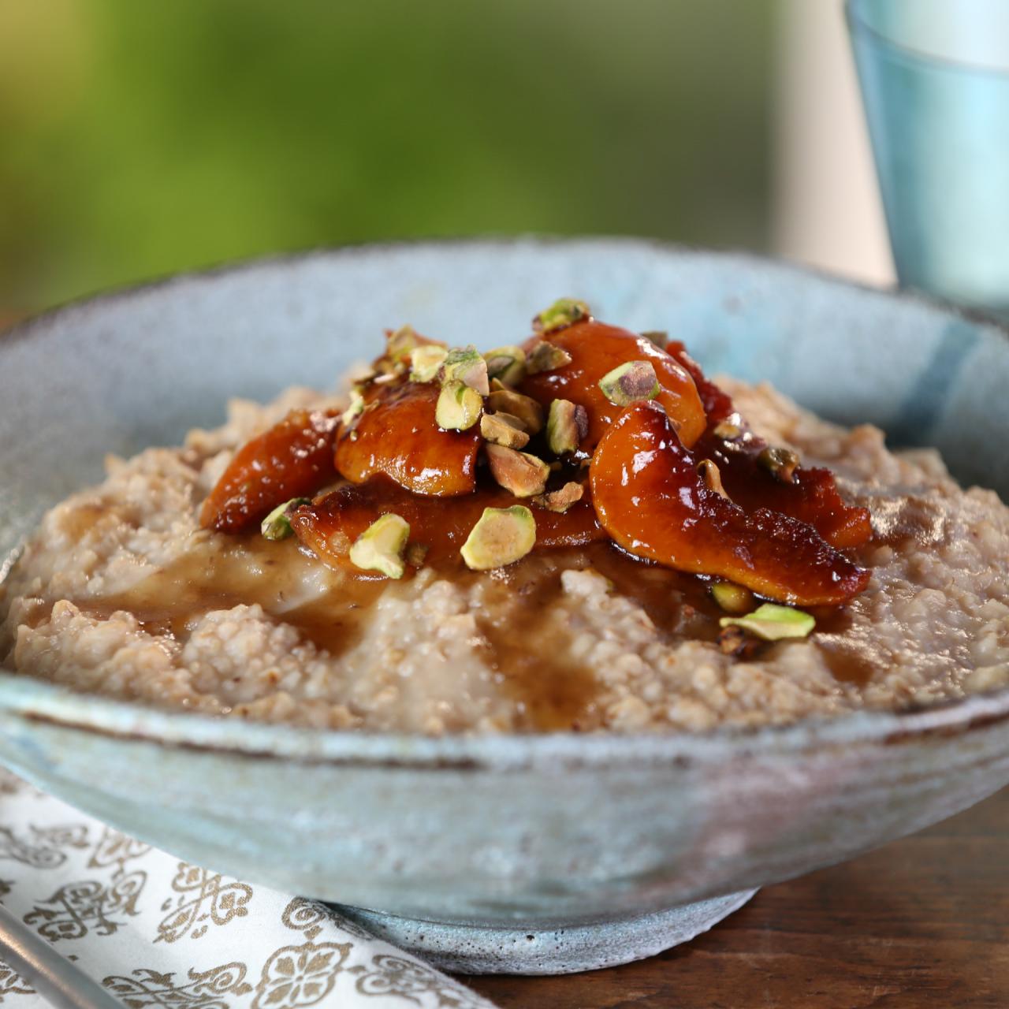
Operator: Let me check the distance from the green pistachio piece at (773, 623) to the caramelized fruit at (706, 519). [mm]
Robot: 24
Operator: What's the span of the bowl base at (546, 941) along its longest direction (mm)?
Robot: 74
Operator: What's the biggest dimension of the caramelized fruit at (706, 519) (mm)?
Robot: 53
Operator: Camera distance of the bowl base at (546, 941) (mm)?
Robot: 342
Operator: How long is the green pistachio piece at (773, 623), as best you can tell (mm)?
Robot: 17
